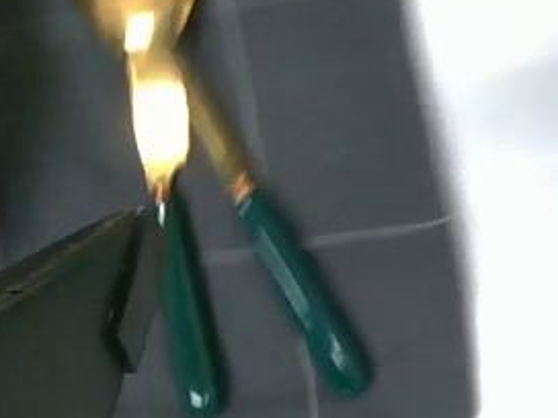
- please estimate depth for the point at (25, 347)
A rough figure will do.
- I'd estimate 11 centimeters.
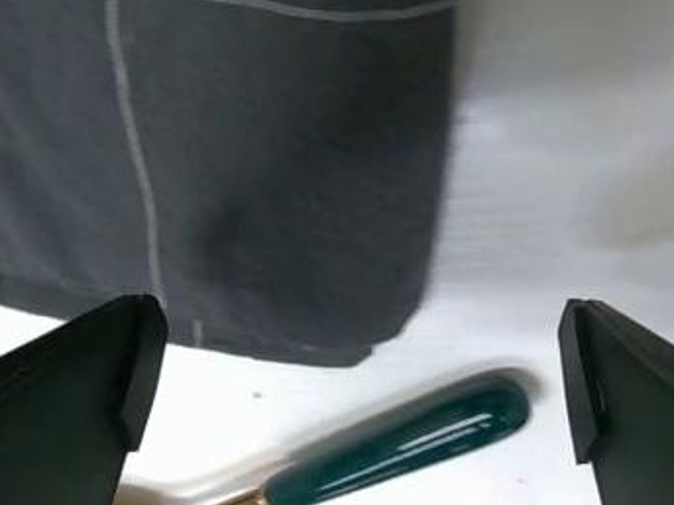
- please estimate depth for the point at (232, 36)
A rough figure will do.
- I'd estimate 13 centimeters.
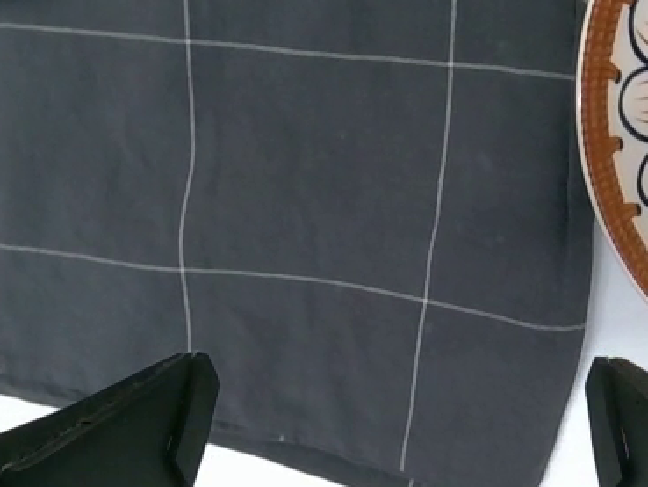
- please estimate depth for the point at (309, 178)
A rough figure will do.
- I'd estimate 27 centimeters.
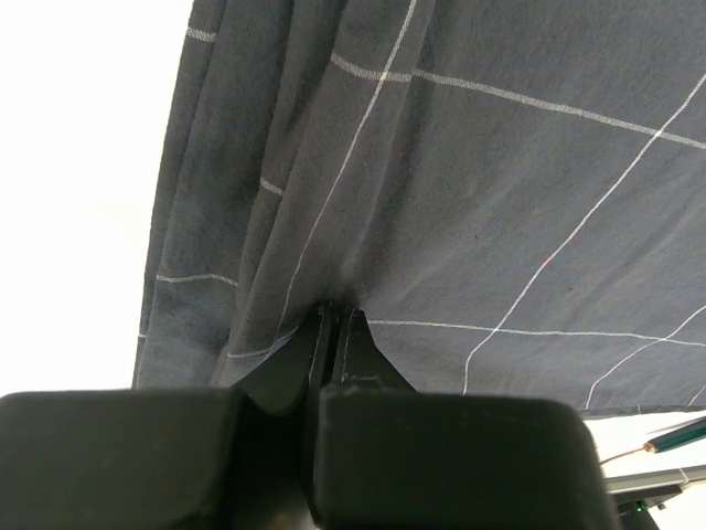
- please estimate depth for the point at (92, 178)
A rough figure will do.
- I'd estimate 10 centimeters.
